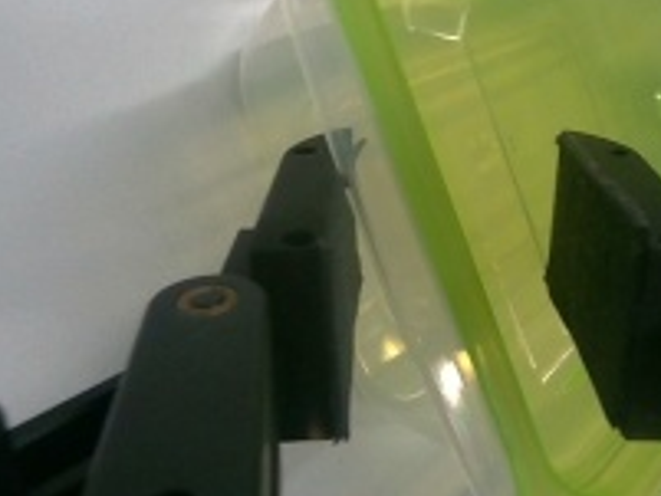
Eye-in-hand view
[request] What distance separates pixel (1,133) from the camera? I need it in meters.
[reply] 0.115
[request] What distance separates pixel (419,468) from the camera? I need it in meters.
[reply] 0.148
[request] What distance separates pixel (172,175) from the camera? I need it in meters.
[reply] 0.129
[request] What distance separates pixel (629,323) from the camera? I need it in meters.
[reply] 0.079
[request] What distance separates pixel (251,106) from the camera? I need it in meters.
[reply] 0.140
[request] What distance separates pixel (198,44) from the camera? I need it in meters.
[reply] 0.137
